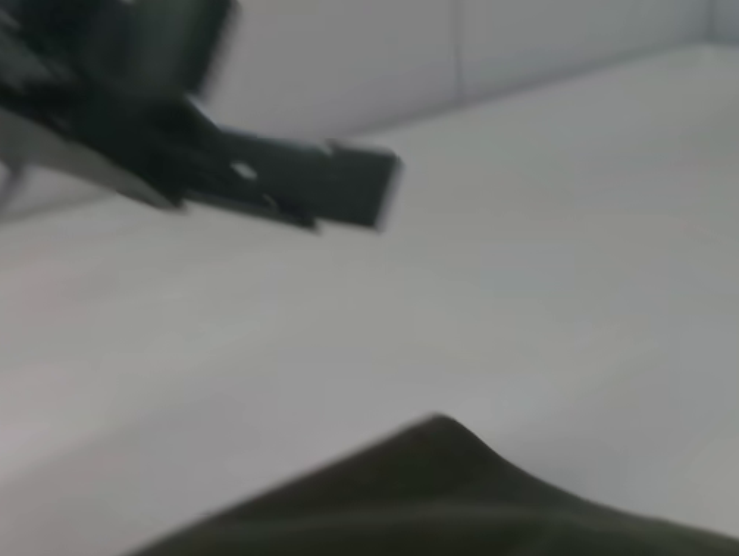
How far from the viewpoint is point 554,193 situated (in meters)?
0.699

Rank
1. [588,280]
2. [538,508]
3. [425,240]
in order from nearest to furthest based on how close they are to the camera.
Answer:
[538,508] < [588,280] < [425,240]

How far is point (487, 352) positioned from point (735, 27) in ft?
2.661

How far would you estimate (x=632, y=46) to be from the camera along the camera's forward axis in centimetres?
107.5

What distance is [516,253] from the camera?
1.938ft

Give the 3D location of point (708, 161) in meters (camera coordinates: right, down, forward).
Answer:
(0.280, -0.096, 0.732)

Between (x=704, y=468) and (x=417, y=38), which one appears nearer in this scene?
(x=704, y=468)

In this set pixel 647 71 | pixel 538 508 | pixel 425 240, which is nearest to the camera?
pixel 538 508

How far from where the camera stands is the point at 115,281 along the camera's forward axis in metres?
0.632

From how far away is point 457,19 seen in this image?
94.2cm

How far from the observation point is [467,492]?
0.351 m

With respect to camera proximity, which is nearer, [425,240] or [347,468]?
[347,468]

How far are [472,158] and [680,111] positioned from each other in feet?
0.773

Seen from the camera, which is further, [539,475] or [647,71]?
[647,71]

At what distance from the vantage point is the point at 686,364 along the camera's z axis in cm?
42.8

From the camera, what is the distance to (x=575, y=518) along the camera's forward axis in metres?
0.323

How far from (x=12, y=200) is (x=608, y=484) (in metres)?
0.604

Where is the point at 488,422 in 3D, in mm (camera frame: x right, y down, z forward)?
(54, 66, 400)

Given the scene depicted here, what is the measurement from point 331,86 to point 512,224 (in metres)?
0.320

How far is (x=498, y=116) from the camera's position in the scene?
3.157ft

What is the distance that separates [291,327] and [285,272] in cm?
9.2

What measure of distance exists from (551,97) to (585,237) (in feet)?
1.491

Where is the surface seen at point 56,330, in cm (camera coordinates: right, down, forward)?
(-19.5, 3.3, 56.8)
